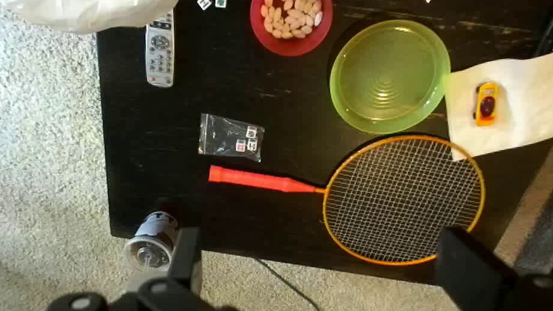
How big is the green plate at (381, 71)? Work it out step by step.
Real span ≈ 19.0 cm
Edge pixels: (365, 28), (414, 125)
Apparent span = √((414 − 365)² + (125 − 28)²) = 109 px
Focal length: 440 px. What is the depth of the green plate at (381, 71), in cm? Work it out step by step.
Depth = focal length × real span ÷ apparent span = 440 × 19.0 ÷ 109 = 76.7 cm
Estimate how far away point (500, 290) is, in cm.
12.4
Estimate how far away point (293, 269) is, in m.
1.52
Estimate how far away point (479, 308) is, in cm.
13.2
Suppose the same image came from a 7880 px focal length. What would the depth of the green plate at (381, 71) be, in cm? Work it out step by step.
Depth = focal length × real span ÷ apparent span = 7880 × 19.0 ÷ 109 = 1373.6 cm
